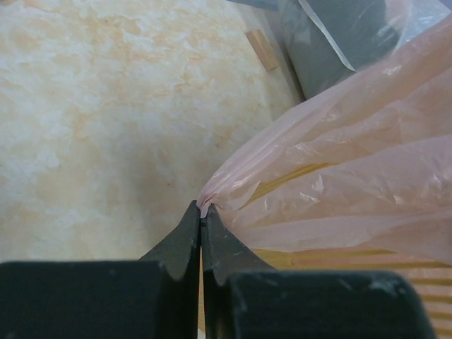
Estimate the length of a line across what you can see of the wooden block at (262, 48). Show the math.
Real size ≈ 7.7 cm
Endpoints: (252, 30), (274, 68)
Size in the image = sqrt((274 - 252)^2 + (68 - 30)^2) = 44 px
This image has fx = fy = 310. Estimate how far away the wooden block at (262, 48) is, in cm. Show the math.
Depth = focal length * real size / size in the image = 310 * 7.7 / 44 = 54.2 cm
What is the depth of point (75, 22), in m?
0.372
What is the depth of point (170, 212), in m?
0.366
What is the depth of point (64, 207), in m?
0.305
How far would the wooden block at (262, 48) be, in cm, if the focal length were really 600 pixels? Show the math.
Depth = focal length * real size / size in the image = 600 * 7.7 / 44 = 105.0 cm
